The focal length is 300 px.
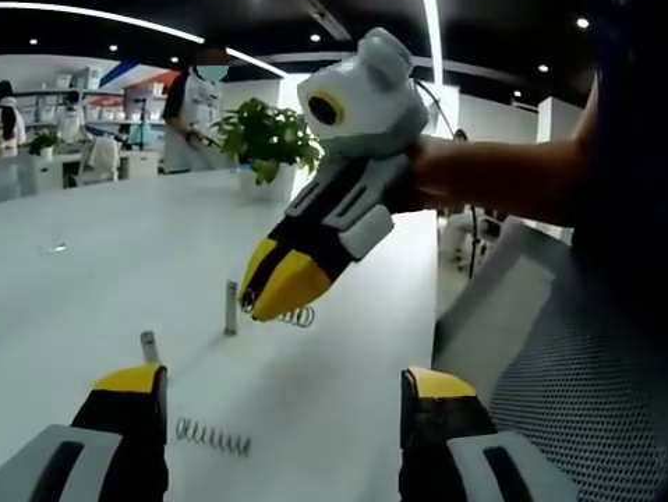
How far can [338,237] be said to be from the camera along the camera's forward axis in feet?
0.537

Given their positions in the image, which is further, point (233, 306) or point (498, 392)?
point (233, 306)

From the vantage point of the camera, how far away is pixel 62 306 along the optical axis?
0.764ft

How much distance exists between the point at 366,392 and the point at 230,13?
16.542ft

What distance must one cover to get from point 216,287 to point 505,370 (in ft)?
1.148

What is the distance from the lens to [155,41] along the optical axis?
3696mm

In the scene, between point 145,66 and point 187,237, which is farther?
point 145,66

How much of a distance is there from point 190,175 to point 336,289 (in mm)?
1249

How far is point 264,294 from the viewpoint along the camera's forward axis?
0.163 meters

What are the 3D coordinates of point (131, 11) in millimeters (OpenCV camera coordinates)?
(-2843, -3555, 2475)

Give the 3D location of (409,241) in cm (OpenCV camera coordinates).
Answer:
(18.9, -2.1, 72.2)

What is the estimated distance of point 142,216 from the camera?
59.3 centimetres

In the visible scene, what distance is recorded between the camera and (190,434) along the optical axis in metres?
0.162

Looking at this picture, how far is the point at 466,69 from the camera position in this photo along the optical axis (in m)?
3.993

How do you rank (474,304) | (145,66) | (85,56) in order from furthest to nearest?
(145,66) > (85,56) > (474,304)

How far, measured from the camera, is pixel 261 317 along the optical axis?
0.163m

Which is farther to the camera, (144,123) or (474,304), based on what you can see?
(144,123)

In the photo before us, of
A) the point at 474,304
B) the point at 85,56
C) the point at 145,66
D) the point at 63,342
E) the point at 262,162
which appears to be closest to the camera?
the point at 63,342

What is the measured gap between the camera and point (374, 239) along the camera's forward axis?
0.550ft

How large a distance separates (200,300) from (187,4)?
471.6 cm

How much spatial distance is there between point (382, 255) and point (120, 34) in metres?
6.042

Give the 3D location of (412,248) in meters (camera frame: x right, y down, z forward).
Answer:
(0.181, -0.003, 0.669)

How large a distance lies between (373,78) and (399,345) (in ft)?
0.874
